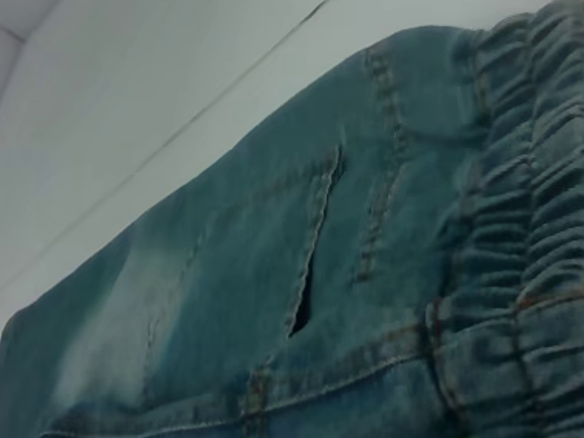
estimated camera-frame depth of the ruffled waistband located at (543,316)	8.7 inches
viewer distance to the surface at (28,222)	31.8 inches
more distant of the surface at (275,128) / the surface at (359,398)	the surface at (275,128)
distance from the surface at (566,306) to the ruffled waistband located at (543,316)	0.2 inches
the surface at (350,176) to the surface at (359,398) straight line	3.8 inches
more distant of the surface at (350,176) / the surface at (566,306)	the surface at (350,176)
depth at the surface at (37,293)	26.6 inches
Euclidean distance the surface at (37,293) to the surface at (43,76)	20.4 inches
